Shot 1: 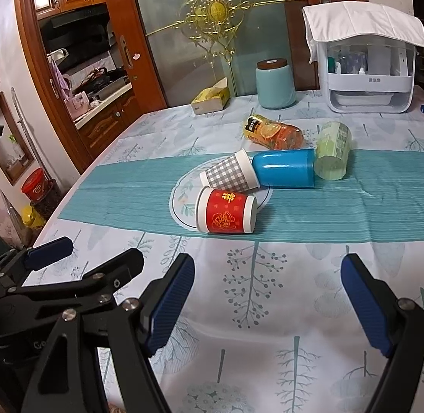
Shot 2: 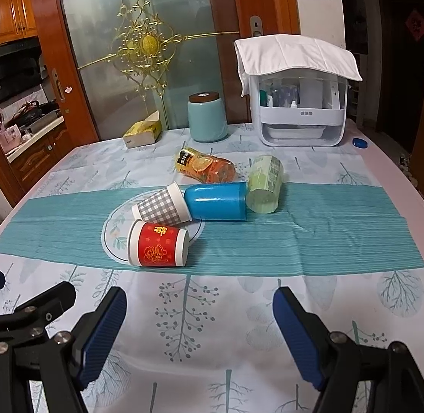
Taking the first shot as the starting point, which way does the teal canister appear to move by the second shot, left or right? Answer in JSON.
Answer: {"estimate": "left"}
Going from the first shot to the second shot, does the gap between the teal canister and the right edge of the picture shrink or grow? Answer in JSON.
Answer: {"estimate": "grow"}
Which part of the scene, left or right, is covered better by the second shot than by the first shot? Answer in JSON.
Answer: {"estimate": "right"}
